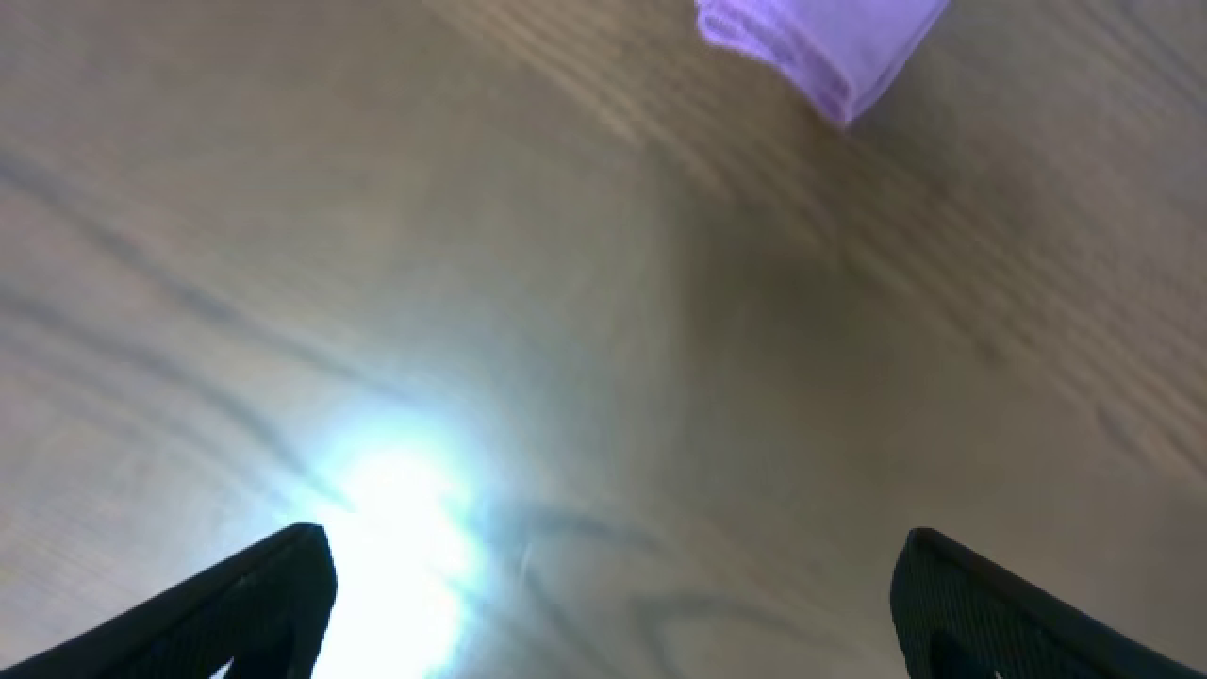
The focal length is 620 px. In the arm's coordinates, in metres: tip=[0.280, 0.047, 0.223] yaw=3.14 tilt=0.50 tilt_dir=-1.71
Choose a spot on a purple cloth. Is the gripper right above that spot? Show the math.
Purple cloth: pixel (840, 44)
Going straight down, the gripper lands at: (571, 421)
Offset right in the picture ~ 0.129 m
Offset up in the picture ~ 0.189 m
Picture right, in the arm's axes = (cos(yaw), sin(yaw)) = (cos(3.14), sin(3.14)) = (-1.000, 0.002)
Picture up, in the arm's axes = (-sin(yaw), cos(yaw)) = (-0.002, -1.000)
Move = offset right * picture right + offset up * picture up = 0.129 * (-1.000, 0.002) + 0.189 * (-0.002, -1.000) = (-0.129, -0.189) m
Target = tip + move = (0.280, 0.047) + (-0.129, -0.189) = (0.151, -0.142) m
Length of the move = sqrt((-0.129)**2 + (-0.189)**2) = 0.229 m
Lined up (within 0.02 m)? 0.229 >= 0.02, so no
